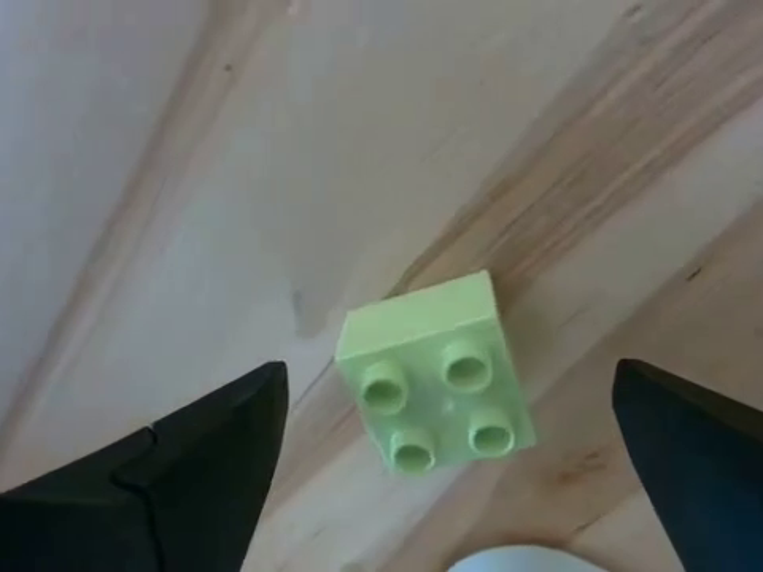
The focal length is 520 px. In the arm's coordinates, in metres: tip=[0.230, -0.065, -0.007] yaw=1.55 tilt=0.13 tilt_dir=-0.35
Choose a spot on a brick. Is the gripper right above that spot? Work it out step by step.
Brick: pixel (437, 396)
Where the gripper would land: (455, 380)
Error right in the picture ≈ -0.003 m
Error up in the picture ≈ 0.005 m (measured parallel to the ground, though from here the point appears below the landing spot)
Picture right, in the arm's axes = (cos(yaw), sin(yaw)) = (cos(1.55), sin(1.55)) = (0.021, 1.000)
Picture up, in the arm's axes = (-sin(yaw), cos(yaw)) = (-1.000, 0.021)
Move = error right × picture right + error up × picture up = -0.003 × (0.021, 1.000) + 0.005 × (-1.000, 0.021) = (-0.005, -0.003) m
Goal = tip + move = (0.230, -0.065) + (-0.005, -0.003) = (0.225, -0.068) m
Distance to move = √((-0.005)² + (-0.003)²) = 0.006 m
Lined up (within 0.02 m)? 0.006 < 0.02, so yes
